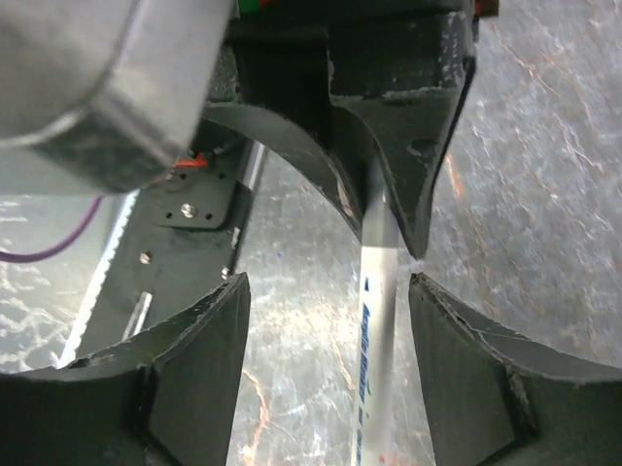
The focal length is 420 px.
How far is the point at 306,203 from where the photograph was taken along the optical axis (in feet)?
1.121

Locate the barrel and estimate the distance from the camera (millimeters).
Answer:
(376, 331), 146 millimeters

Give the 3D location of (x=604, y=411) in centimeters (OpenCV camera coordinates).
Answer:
(3.3, 2.0, 4.5)

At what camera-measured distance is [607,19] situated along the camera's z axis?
0.332 m

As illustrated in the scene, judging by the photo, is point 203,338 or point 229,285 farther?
point 229,285

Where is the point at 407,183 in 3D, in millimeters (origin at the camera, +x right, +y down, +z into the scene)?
(29, -15, 123)

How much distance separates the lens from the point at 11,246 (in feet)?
1.383

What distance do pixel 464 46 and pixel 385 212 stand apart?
8.2 centimetres

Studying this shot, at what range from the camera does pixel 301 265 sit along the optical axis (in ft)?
1.045

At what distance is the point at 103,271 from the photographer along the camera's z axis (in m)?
0.371

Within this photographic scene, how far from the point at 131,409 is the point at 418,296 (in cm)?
9.0

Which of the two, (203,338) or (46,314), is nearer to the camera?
(203,338)

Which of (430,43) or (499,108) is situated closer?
(430,43)

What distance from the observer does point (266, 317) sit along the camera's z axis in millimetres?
308

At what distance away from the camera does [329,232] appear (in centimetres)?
32.4

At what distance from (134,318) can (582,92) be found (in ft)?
1.283

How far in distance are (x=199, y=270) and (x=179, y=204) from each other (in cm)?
6.7

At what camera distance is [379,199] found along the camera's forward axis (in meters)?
0.145
